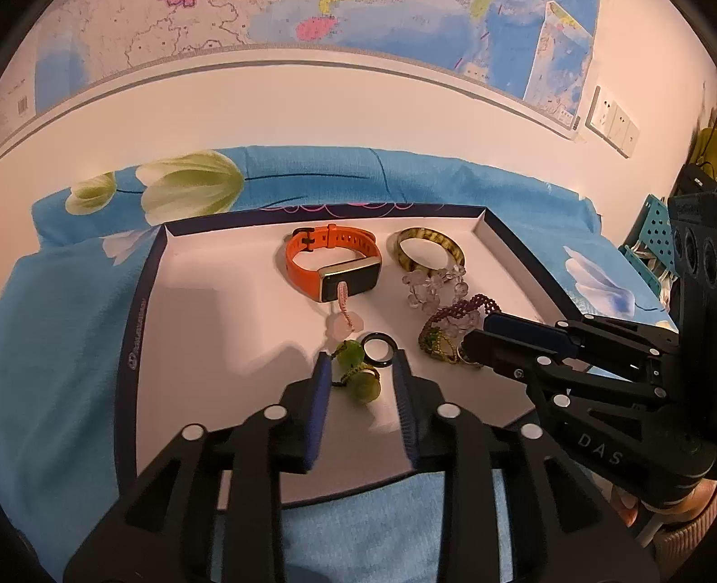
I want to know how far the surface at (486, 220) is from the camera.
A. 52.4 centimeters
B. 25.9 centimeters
B

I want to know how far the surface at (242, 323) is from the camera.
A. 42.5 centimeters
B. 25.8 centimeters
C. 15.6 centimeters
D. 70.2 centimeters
C

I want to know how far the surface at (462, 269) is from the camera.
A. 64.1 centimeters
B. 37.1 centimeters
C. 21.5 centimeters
C

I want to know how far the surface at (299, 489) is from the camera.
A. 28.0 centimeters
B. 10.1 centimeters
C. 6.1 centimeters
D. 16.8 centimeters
B

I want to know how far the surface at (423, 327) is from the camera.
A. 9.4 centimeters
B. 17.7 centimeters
B

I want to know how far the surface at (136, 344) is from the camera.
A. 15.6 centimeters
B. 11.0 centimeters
B

